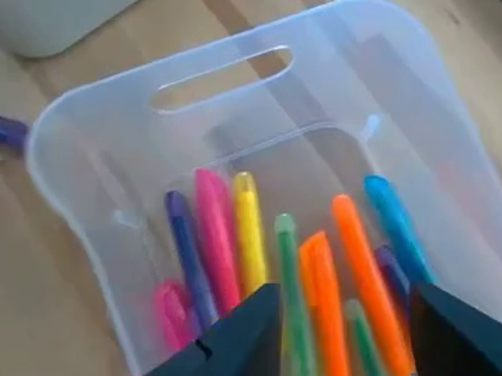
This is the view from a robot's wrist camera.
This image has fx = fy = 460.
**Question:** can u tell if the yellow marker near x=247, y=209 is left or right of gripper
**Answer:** Left

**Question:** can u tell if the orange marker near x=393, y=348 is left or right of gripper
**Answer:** Right

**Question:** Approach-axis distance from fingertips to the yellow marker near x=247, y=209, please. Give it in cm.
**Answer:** About 10 cm

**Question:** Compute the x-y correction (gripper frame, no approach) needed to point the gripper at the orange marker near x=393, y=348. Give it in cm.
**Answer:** 3 cm to the right, 7 cm down

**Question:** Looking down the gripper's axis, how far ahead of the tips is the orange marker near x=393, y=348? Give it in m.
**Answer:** About 0.07 m

